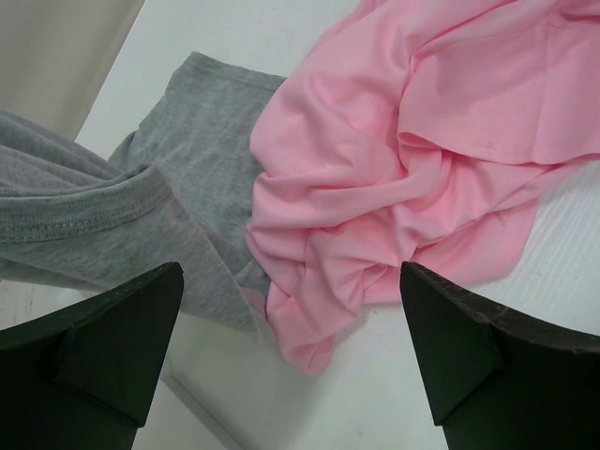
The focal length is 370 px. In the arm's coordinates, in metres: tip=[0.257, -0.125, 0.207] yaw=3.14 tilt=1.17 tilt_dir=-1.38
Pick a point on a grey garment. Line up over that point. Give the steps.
Grey garment: at (194, 135)
Going straight down, the gripper lands at: (383, 294)
Offset right in the image ~ -0.215 m
Offset up in the image ~ 0.197 m
Image right, in the arm's axes = (cos(yaw), sin(yaw)) = (cos(3.14), sin(3.14)) = (-1.000, 0.002)
Image up, in the arm's axes = (-sin(yaw), cos(yaw)) = (-0.002, -1.000)
Move = offset right * image right + offset up * image up = -0.215 * (-1.000, 0.002) + 0.197 * (-0.002, -1.000) = (0.215, -0.197) m
Goal = tip + move = (0.257, -0.125) + (0.215, -0.197) = (0.472, -0.322) m
Distance to move = sqrt(0.215**2 + (-0.197)**2) = 0.292 m
Lined up before moving (within 0.02 m)? 0.292 >= 0.02, so no
